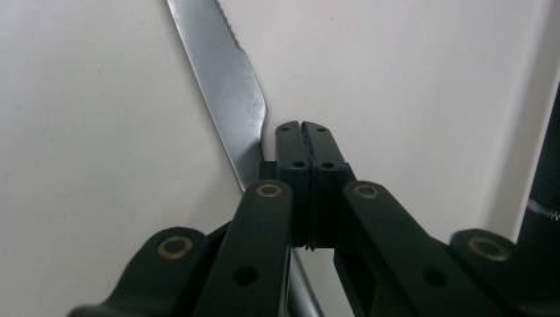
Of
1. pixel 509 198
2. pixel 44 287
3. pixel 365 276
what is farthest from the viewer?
pixel 509 198

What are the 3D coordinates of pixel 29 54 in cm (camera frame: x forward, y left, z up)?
(9.0, 7.9, 3.3)

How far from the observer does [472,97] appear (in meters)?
0.143

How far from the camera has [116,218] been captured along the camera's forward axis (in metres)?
0.093

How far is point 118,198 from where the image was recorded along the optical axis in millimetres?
94

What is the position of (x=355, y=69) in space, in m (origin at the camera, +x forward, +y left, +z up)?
(0.125, -0.033, 0.039)

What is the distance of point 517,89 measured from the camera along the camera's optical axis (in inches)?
5.92

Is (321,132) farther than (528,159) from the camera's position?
No

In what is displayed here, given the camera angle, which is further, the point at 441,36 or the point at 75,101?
the point at 441,36

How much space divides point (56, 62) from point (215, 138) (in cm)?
5.6

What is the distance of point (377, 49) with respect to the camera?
12.9 centimetres

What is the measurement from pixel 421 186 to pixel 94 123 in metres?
0.132

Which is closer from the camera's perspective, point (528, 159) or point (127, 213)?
point (127, 213)

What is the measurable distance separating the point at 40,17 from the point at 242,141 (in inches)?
2.99

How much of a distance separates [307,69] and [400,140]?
0.173ft

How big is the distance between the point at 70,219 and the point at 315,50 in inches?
4.23

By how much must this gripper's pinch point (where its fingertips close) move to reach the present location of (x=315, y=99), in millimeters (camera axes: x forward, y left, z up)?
(10, -10, 20)

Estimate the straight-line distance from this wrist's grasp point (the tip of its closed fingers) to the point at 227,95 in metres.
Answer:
0.031

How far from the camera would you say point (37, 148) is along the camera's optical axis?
0.290 feet

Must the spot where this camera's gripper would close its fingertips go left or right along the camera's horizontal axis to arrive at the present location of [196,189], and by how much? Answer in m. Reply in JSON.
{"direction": "left", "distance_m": 0.034}

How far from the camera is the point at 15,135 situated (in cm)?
8.7

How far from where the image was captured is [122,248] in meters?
0.093

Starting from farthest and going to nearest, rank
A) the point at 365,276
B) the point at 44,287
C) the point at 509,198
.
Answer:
the point at 509,198 > the point at 44,287 > the point at 365,276

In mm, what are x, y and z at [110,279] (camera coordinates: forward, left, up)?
(91, 54, -38)

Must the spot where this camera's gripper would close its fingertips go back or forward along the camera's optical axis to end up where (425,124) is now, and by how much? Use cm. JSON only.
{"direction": "forward", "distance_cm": 2.5}

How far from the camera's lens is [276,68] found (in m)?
0.114
